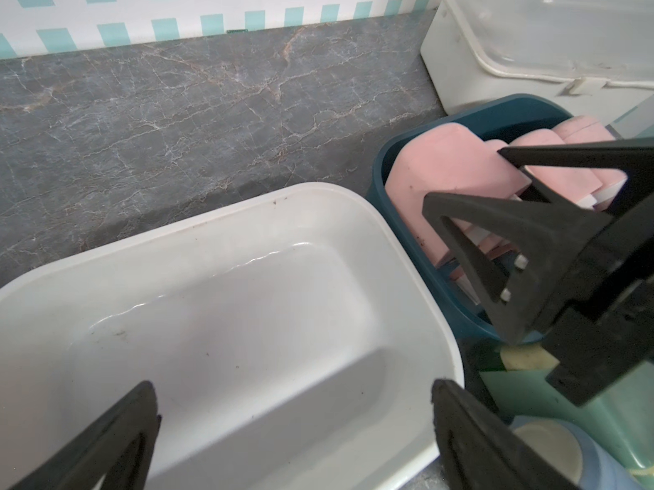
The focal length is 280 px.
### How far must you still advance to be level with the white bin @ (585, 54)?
Looks like 268 mm.

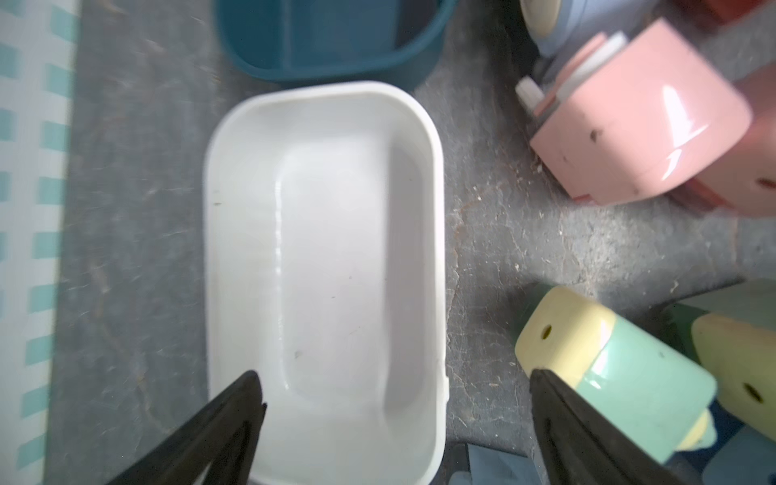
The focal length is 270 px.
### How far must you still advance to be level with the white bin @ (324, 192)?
Looks like 165 mm.

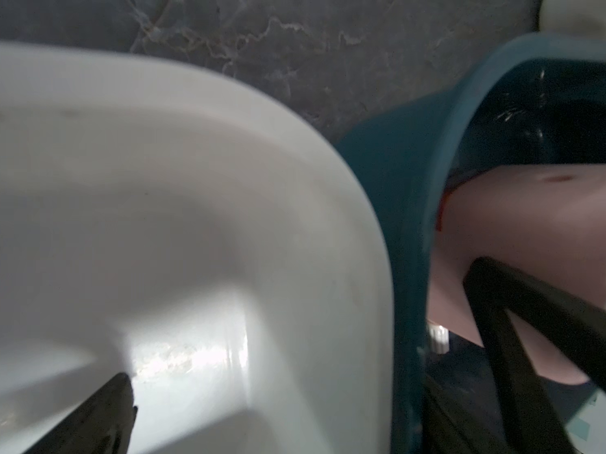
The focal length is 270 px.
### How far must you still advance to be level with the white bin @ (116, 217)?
Looks like 21 mm.

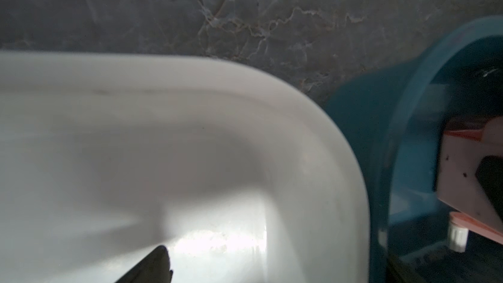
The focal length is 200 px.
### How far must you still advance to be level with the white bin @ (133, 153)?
Looks like 20 mm.

